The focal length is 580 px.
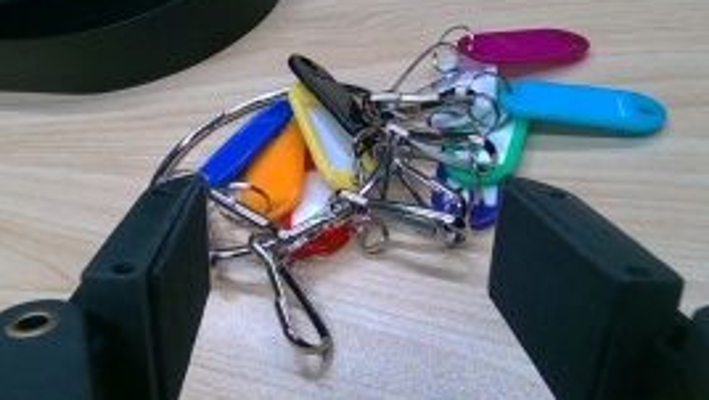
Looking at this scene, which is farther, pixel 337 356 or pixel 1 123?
pixel 1 123

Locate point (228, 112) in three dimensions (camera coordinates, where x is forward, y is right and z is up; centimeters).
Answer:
(21.9, -4.9, 3.4)

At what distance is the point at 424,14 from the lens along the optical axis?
9.82 inches

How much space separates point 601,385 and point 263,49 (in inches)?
8.33

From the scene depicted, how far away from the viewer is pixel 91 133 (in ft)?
0.757

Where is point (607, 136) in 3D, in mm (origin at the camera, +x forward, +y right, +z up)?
(181, 76, 19)

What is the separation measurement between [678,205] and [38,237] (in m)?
0.198

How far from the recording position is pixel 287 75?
0.770 feet

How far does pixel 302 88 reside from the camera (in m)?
0.189

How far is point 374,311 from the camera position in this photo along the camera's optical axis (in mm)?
150

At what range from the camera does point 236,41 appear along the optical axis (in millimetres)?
262

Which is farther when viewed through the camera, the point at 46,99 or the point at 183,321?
the point at 46,99

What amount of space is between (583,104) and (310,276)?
3.83 inches

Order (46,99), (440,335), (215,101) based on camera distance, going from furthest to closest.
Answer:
(46,99) > (215,101) > (440,335)

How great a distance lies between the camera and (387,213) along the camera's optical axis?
15.9cm

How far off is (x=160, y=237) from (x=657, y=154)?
5.85 inches

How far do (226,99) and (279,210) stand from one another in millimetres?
81

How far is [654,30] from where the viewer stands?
214 mm

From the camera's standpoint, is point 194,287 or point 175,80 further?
point 175,80

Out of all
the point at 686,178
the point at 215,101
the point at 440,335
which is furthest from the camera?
the point at 215,101

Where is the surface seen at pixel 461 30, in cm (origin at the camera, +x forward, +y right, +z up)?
(23.6, 4.2, 6.8)

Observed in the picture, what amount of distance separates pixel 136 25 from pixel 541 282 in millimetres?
202

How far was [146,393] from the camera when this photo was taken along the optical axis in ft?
0.236
